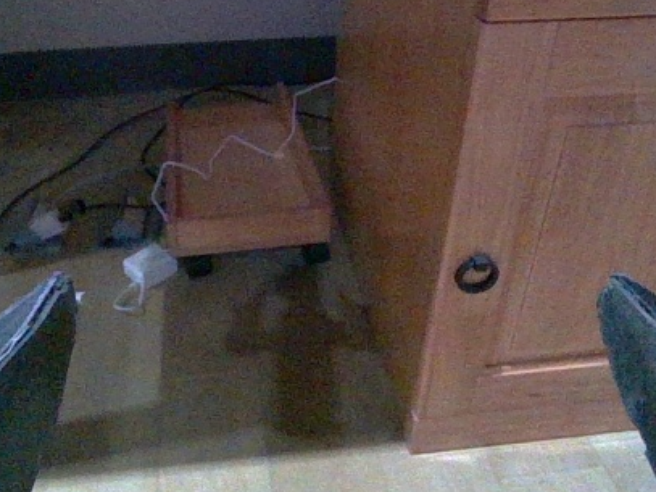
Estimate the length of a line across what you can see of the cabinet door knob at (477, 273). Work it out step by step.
Real size ≈ 4.0 cm
Edge pixels: (458, 287), (494, 262)
Size in pixels = sqrt((494 - 458)^2 + (287 - 262)^2) = 44 px
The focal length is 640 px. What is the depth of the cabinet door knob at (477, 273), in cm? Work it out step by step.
Depth = focal length * real size / size in pixels = 640 * 4.0 / 44 = 58.2 cm
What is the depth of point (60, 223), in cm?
112.8
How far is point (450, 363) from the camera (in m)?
0.66
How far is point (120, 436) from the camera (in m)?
0.78
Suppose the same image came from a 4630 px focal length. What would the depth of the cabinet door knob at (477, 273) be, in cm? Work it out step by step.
Depth = focal length * real size / size in pixels = 4630 * 4.0 / 44 = 420.9 cm
